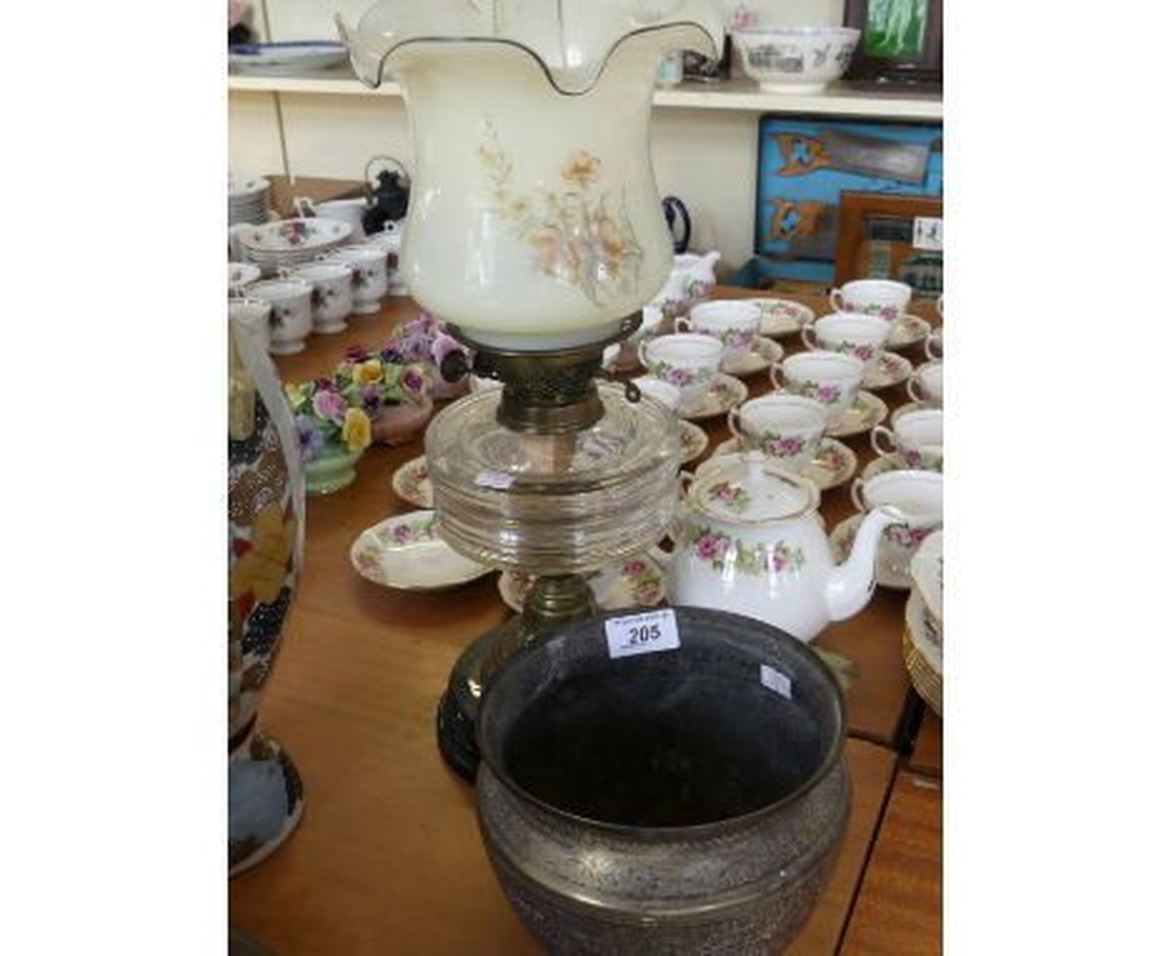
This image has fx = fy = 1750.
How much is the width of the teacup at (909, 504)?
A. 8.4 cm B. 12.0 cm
A.
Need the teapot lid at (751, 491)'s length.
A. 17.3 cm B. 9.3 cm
B.
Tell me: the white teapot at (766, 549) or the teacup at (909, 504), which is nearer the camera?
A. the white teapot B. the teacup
A.
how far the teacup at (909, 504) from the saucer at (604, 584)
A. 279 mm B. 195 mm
A.
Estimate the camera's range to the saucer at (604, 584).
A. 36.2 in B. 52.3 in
B.
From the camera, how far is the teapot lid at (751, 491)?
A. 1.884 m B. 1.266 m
B.
